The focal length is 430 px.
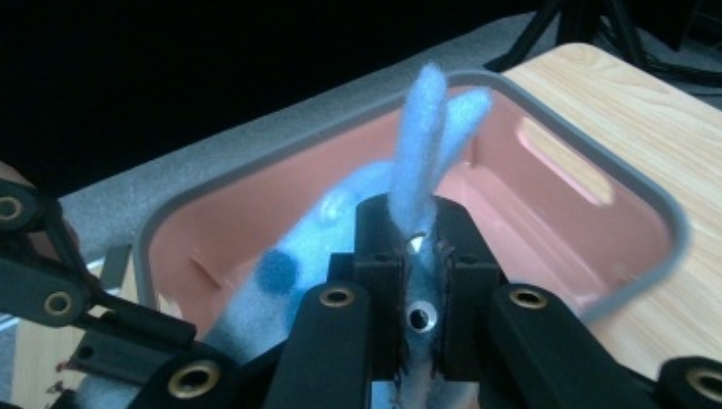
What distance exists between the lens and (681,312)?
0.258m

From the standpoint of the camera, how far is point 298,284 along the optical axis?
9.6 centimetres

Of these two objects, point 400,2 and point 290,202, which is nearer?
point 290,202

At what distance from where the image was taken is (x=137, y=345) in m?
0.097

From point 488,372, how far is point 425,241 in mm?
29

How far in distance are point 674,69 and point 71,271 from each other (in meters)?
1.562

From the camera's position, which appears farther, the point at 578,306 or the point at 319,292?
the point at 578,306

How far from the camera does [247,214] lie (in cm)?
30.8

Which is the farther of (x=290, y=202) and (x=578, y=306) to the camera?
(x=290, y=202)

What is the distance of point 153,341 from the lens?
4.08 inches

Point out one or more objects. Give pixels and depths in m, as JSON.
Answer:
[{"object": "glove", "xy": [321, 229], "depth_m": 0.103}]

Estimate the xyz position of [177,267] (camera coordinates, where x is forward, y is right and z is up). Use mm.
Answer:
(284, -123, -42)

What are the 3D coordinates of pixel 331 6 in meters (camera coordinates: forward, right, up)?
(0.968, -0.066, 0.447)

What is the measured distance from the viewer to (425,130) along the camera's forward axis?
0.280ft

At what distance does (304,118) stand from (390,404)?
1.222 metres

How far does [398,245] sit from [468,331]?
0.021 metres

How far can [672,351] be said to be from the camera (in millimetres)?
245

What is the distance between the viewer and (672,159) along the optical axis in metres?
0.335
